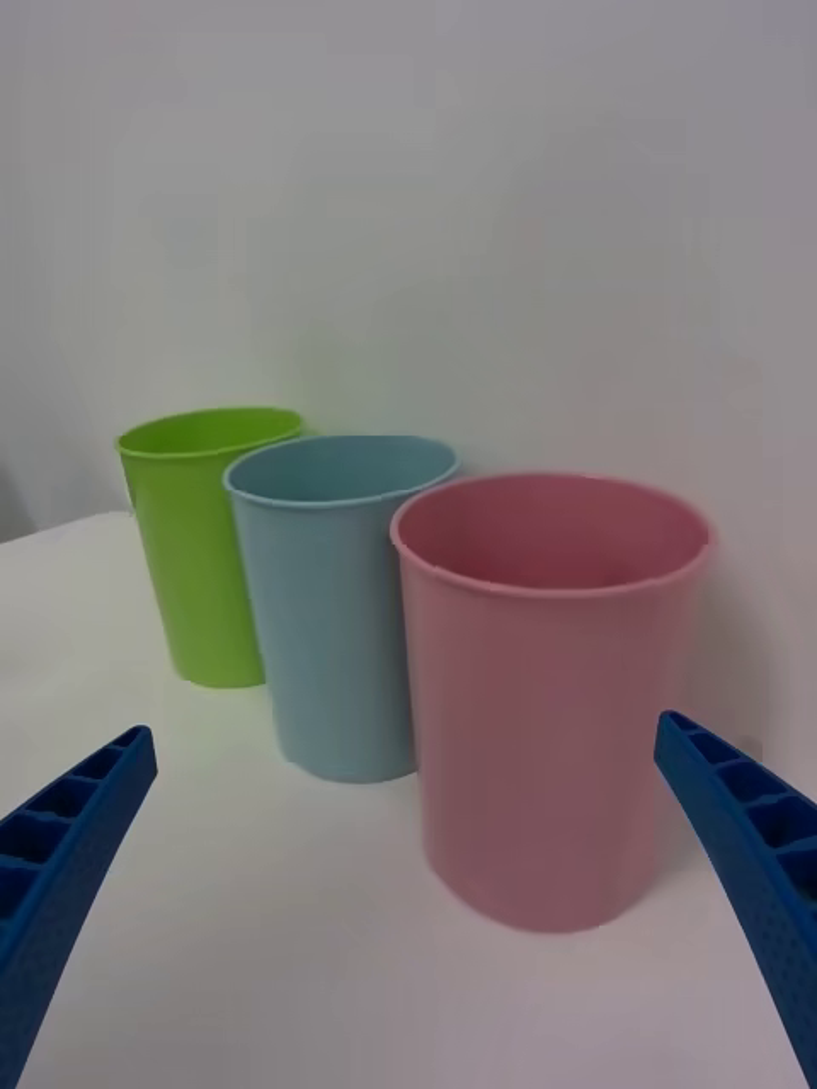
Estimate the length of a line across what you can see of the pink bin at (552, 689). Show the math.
Physical size ≈ 26.4 cm
Edges: (488, 915), (561, 475)
Size in the image = √((561 − 488)² + (915 − 475)²) = 446 px
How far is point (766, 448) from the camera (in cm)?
36.3
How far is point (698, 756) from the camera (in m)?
0.119
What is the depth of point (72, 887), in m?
0.099
